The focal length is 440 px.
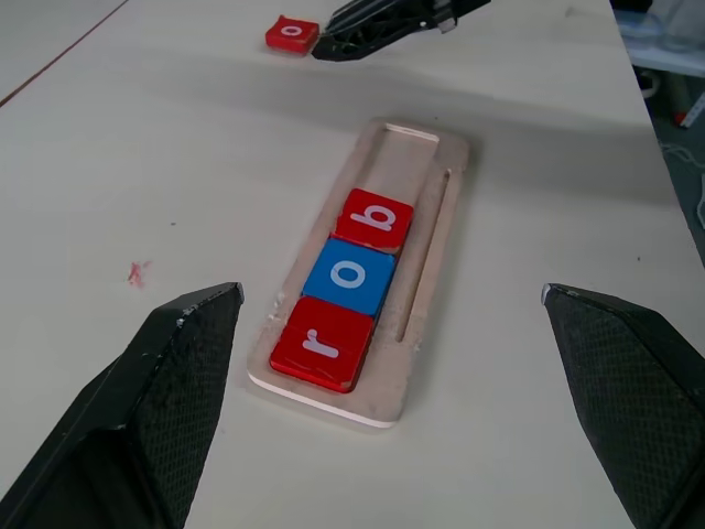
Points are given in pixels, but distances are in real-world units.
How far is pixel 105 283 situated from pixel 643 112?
33.4cm

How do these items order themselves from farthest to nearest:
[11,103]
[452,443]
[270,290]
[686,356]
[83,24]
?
[83,24], [11,103], [270,290], [452,443], [686,356]

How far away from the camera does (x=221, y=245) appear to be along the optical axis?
7.95 inches

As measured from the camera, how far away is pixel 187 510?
0.072 meters

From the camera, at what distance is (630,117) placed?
28.0 cm

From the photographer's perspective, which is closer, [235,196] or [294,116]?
[235,196]

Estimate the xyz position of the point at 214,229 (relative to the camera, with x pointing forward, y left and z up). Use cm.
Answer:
(20.7, 6.6, 1.7)

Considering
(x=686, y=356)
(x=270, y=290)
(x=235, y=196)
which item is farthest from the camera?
(x=235, y=196)

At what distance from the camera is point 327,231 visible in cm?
20.6

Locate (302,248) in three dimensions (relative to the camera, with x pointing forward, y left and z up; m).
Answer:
(0.201, 0.023, 0.008)

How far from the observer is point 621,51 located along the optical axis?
328 mm

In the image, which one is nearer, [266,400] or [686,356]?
[686,356]

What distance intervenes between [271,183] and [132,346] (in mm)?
169

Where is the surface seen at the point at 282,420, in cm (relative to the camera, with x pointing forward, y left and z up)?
(15.7, 2.5, -5.7)

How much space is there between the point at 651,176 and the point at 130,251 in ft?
0.925

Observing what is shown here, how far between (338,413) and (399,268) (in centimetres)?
7.1

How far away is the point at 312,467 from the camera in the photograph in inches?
5.85

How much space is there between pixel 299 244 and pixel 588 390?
0.477 feet

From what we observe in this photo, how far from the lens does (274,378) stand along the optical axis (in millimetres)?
162

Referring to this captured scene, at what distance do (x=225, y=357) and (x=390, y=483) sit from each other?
0.289 ft

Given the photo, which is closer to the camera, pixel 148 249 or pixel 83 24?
pixel 148 249

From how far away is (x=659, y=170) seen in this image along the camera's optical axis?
250mm

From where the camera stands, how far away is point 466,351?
177 mm
